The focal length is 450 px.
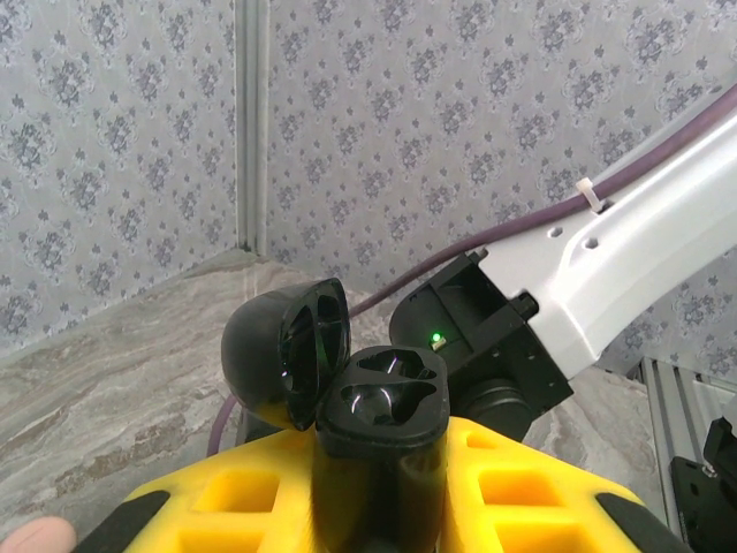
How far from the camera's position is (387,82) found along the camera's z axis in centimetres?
70.6

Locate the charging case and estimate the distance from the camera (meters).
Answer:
(381,402), 0.078 meters

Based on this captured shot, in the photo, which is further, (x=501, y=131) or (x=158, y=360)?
(x=501, y=131)

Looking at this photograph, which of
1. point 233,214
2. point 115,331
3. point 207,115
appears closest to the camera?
point 115,331

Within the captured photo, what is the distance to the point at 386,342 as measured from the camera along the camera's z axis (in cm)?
64.3

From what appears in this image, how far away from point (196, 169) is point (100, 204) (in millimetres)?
180

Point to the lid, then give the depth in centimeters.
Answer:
(288,346), 7.0 centimeters

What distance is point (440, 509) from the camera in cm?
6.6

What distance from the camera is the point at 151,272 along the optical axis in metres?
0.724

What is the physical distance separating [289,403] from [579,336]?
16.4 centimetres

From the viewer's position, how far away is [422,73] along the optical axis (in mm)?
679

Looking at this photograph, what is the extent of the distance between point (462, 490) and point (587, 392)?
0.613 meters

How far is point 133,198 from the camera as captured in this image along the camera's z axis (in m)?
0.655

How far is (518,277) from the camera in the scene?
0.203m

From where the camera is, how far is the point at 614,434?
0.533m

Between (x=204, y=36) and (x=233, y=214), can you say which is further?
(x=233, y=214)

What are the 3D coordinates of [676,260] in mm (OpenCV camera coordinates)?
(134, -7, 198)

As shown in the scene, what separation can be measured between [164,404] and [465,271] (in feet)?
1.327

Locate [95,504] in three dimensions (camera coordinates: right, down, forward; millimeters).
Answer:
(-239, 194, 382)
